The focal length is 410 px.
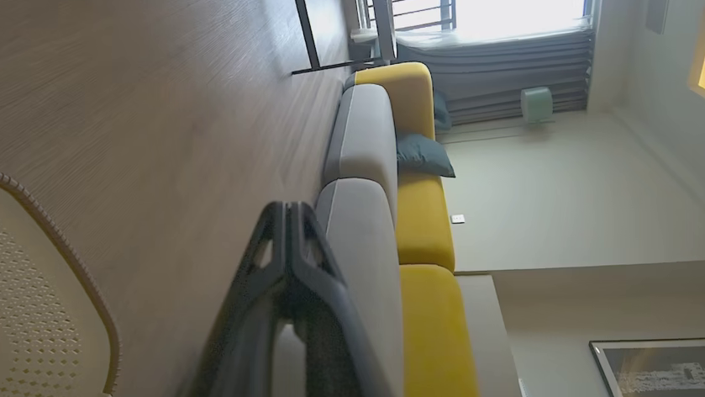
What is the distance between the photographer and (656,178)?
291.7 cm

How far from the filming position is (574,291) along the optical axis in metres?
2.573

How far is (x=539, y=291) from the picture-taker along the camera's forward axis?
101.80 inches

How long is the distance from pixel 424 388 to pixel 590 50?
118.63 inches

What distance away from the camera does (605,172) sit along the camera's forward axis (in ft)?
9.976

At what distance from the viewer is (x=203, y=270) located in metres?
0.915

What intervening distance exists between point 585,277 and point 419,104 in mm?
1425

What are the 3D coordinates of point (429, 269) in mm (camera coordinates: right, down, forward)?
(372, 347, 2142)

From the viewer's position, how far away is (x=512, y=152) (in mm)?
3363

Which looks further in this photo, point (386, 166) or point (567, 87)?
point (567, 87)

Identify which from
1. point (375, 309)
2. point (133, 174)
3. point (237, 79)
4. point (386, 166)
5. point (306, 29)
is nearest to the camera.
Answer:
point (133, 174)

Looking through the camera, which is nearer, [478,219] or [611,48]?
[478,219]

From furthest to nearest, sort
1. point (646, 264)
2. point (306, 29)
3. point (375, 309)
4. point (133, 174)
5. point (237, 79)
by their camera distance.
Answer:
point (646, 264) → point (306, 29) → point (375, 309) → point (237, 79) → point (133, 174)

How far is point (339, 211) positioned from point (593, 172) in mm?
2189

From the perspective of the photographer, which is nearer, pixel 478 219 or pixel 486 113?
pixel 478 219

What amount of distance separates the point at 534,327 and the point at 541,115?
1.773 meters

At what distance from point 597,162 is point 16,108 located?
3.426 metres

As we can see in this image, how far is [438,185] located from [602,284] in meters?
1.049

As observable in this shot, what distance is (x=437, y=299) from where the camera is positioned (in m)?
2.001

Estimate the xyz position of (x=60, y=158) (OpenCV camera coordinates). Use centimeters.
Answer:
(-42.5, -5.6, 54.2)

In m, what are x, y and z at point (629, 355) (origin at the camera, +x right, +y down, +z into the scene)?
(1.401, 0.793, 2.313)

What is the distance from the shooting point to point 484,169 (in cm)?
325.8

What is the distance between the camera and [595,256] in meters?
2.489
